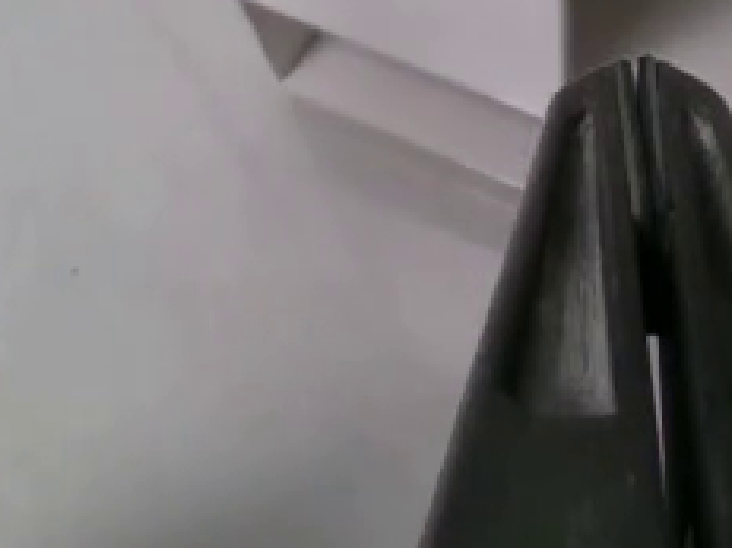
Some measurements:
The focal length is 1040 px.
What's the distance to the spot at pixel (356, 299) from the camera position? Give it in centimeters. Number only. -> 90.6
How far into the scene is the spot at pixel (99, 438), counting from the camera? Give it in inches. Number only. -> 36.3
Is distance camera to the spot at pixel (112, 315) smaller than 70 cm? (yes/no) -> No.
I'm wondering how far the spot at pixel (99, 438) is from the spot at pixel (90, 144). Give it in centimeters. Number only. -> 27.5
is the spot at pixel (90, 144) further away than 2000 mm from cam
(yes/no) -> No.
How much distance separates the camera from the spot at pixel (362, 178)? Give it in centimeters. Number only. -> 93.8
